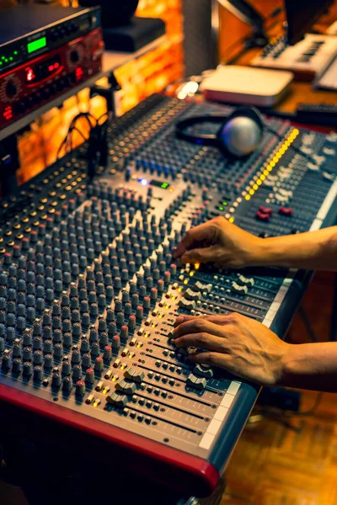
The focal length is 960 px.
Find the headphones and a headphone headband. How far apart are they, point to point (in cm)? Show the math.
Headphones: at (229, 131), depth ≈ 187.2 cm
Headphone headband: at (215, 119), depth ≈ 200.8 cm
Offset across the image ≈ 4.7 cm
Depth offset = 200.8 − 187.2 = 13.6 cm
Straight-line distance = √(offset across the image² + depth offset²) = √(4.7² + 13.6²) = 14.4 cm
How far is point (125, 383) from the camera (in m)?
1.35
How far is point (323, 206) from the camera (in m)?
1.78
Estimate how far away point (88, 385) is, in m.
1.36
